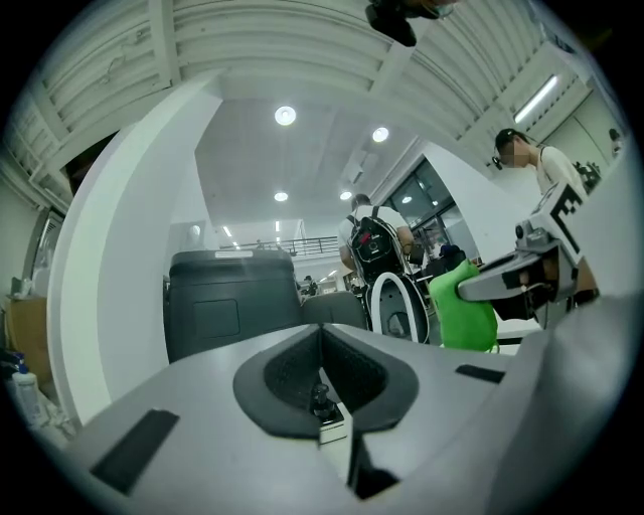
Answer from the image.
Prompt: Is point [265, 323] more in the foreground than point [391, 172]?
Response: Yep

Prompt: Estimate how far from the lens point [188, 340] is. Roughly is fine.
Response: 360 millimeters

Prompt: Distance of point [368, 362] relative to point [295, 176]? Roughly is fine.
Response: 5497 millimeters

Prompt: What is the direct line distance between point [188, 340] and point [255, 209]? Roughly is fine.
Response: 6054 millimeters

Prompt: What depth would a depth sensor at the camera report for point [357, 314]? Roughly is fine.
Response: 801 millimeters

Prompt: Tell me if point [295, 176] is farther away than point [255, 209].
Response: Nope

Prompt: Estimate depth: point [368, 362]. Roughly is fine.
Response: 64 millimeters

